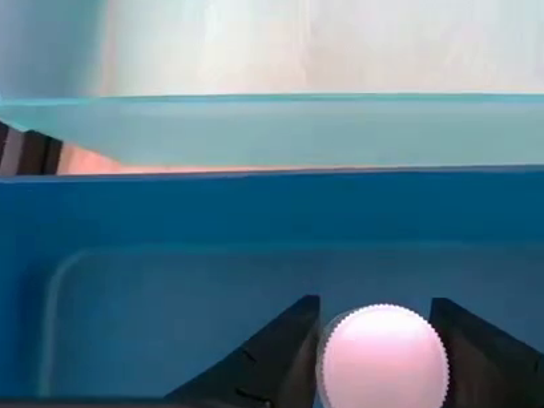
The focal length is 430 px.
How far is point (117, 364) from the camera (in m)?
0.160
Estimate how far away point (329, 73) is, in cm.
17.7
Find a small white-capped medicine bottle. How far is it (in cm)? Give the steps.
Pixel: (383, 372)
Endpoints: (317, 376), (448, 376)
Apparent size = 448 - 317 = 131 px
Physical size ≈ 2.6 cm
Distance from the camera = focal length · physical size / apparent size = 430 · 2.6 / 131 = 8.5 cm
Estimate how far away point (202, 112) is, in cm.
11.1
